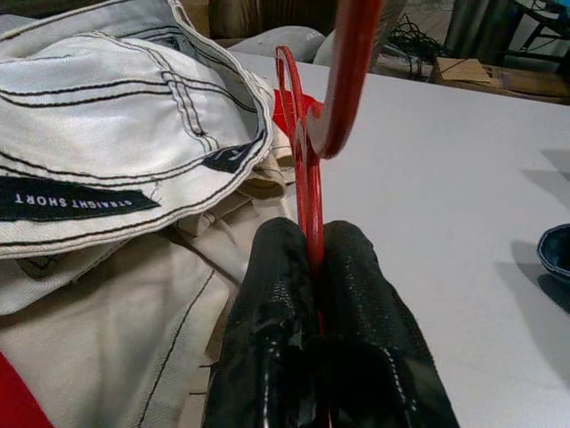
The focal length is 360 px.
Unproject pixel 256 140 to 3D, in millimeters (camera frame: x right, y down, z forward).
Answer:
(-17, -42, 212)

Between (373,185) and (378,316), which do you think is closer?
(378,316)

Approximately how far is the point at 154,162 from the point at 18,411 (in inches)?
4.91

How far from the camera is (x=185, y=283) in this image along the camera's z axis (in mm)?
192

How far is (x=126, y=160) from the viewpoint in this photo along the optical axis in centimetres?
19.5

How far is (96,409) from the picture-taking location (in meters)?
0.138

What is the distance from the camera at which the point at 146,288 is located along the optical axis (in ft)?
0.610

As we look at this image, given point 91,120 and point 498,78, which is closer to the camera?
point 91,120

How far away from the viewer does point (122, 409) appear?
13.9cm

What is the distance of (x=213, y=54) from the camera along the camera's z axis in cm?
25.0

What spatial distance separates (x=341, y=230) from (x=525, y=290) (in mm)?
186

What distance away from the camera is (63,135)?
0.593 ft

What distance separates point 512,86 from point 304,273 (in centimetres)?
137.2

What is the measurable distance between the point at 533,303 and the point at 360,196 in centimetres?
12.8

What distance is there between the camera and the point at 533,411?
0.513ft

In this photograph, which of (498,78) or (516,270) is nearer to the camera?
(516,270)

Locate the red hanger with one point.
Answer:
(308, 178)

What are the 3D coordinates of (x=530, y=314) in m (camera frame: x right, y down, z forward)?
(0.135, 0.057, 0.198)
